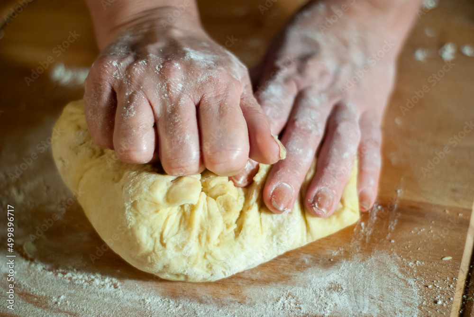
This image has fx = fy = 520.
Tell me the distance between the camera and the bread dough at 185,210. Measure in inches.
around 12.0 inches
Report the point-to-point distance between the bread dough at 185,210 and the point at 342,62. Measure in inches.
around 7.8 inches
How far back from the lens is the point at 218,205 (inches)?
around 12.2 inches
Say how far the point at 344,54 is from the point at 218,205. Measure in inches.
around 7.5 inches
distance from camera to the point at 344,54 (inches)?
around 16.8 inches
